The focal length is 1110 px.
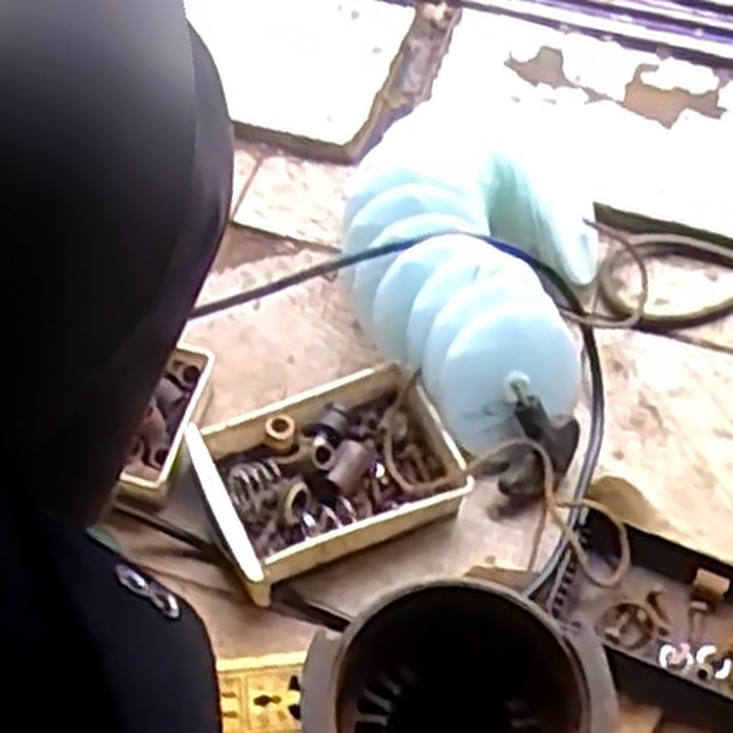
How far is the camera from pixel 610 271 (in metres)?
0.898

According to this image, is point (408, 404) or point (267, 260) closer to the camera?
point (408, 404)

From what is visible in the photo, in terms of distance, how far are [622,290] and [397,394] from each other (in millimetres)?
213

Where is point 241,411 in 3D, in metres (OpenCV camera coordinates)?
(-0.094, 0.034, 0.834)

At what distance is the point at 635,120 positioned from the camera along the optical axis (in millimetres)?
999

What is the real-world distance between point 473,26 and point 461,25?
0.038 ft

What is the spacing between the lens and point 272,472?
2.525ft

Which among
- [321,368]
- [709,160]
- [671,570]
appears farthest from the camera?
[709,160]

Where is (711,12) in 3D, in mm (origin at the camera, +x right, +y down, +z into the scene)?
(311, -319, 1034)

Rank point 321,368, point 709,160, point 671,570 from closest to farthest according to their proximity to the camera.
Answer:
point 671,570 < point 321,368 < point 709,160

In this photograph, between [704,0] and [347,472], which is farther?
[704,0]

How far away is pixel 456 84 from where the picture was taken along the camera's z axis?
3.367 feet

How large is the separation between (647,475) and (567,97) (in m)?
0.376

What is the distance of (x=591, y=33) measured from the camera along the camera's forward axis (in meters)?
1.032

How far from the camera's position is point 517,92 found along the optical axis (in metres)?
1.010

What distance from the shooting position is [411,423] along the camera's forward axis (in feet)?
2.632

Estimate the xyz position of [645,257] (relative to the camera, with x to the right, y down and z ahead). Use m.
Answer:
(0.224, -0.088, 0.912)

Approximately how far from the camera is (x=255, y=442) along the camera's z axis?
792 millimetres

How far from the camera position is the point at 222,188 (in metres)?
0.393

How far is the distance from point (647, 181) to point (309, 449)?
15.43 inches

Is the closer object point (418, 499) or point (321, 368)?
point (418, 499)

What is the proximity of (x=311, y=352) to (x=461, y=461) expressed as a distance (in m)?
0.160

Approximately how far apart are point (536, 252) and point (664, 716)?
13.58 inches
